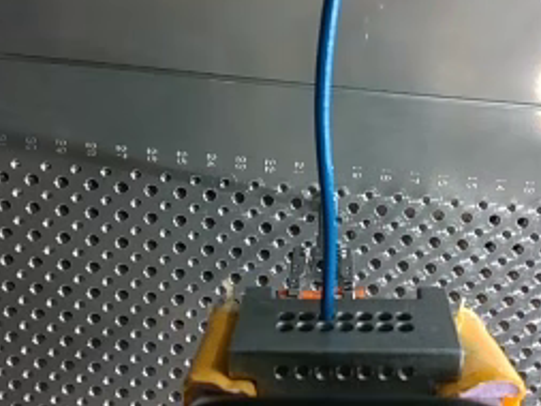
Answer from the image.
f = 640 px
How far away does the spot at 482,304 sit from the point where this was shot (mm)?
It's about 455 mm away.
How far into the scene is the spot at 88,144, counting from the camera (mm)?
450 mm from the camera.
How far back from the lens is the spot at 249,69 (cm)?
Close to 42.8 cm.
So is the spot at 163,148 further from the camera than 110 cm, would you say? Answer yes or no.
no
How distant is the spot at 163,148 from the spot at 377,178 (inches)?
Around 5.8 in, point to point.
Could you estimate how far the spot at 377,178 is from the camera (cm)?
Around 43.9 cm.
